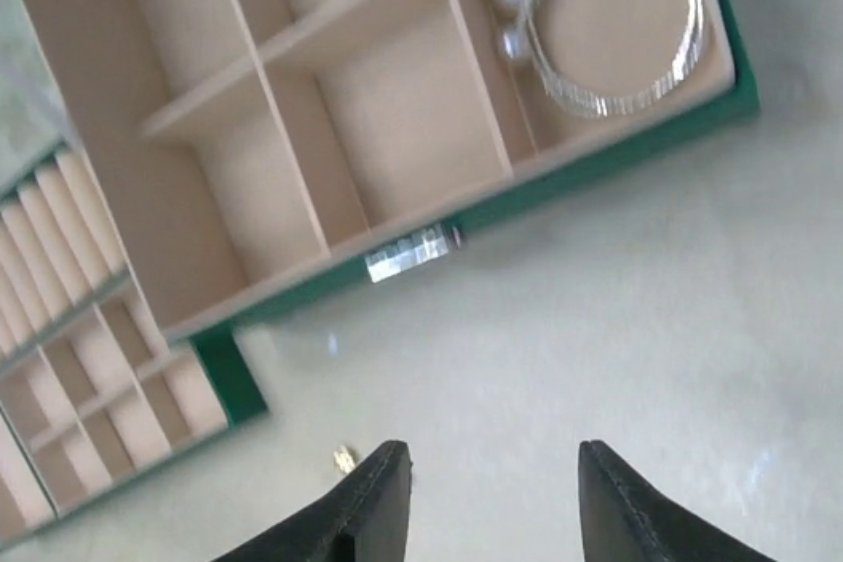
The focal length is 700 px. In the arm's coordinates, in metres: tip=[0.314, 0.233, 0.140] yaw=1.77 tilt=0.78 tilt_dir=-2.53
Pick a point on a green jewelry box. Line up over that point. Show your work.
Green jewelry box: at (66, 403)
Spot straight below the gripper: (619, 359)
Error right in the image ~ -0.308 m
Error up in the image ~ -0.043 m
Image right, in the arm's axes = (cos(yaw), sin(yaw)) = (cos(1.77), sin(1.77)) = (-0.198, 0.980)
Image up, in the arm's axes = (-sin(yaw), cos(yaw)) = (-0.980, -0.198)
Move = error right * image right + error up * image up = -0.308 * (-0.198, 0.980) + (-0.043) * (-0.980, -0.198) = (0.103, -0.293) m
New position = tip + move = (0.314, 0.233) + (0.103, -0.293) = (0.417, -0.060) m
Distance to move = sqrt(0.103**2 + (-0.293)**2) = 0.311 m
Lined up already (within 0.02 m)? 0.311 >= 0.02, so no
